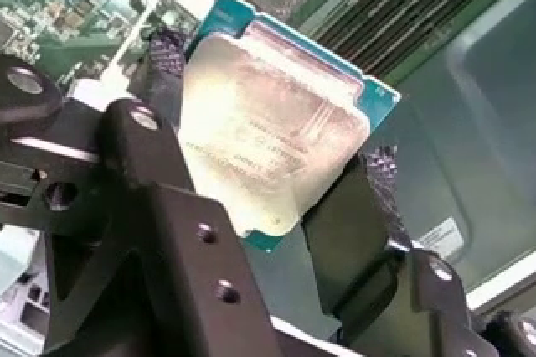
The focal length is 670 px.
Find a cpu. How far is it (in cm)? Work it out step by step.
Position in the image: (272, 126)
Opposite edges: (183, 73), (339, 177)
Apparent size = √((339 - 183)² + (177 - 73)²) = 187 px
True size ≈ 4.1 cm
Distance from the camera = focal length × true size / apparent size = 670 × 4.1 / 187 = 14.7 cm
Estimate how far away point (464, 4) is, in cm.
30.2
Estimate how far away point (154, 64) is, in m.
0.137
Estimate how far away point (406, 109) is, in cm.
31.6
